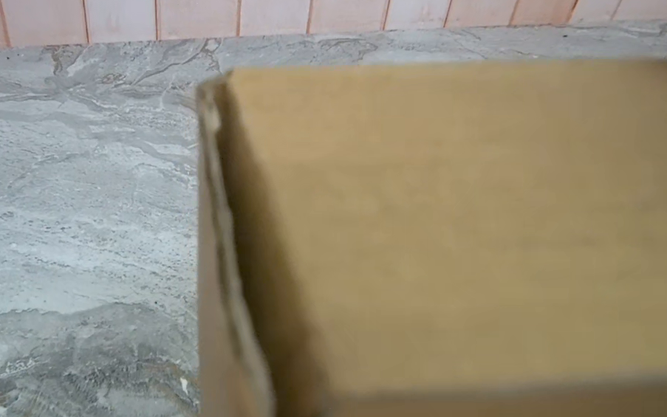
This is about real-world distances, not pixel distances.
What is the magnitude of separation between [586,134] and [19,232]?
0.262 meters

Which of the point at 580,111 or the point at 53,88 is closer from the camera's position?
the point at 580,111

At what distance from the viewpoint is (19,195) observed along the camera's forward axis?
26.4 centimetres

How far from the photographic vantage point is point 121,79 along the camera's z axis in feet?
1.280

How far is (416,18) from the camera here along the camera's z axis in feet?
1.817

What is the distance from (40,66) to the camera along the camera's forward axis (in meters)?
0.385

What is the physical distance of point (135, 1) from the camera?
44.0 centimetres

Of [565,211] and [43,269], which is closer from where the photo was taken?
[565,211]

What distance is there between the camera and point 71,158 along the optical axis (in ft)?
0.987

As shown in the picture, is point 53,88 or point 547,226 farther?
point 53,88

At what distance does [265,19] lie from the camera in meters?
0.495

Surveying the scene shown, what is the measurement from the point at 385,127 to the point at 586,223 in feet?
0.083

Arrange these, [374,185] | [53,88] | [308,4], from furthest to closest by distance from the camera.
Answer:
[308,4] → [53,88] → [374,185]

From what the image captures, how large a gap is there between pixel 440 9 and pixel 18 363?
1.643ft

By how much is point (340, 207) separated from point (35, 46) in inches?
18.18

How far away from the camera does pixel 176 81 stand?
0.401 m

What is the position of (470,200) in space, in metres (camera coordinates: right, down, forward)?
(0.015, 0.000, 0.067)

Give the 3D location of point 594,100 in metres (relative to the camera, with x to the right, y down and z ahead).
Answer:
(0.035, -0.013, 0.085)

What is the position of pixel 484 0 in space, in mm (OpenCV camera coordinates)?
(136, -187, 572)

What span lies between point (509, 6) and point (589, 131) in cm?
54.9

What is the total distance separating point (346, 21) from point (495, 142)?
0.480 m

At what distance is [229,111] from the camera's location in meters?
0.069

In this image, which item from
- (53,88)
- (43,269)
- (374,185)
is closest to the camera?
(374,185)
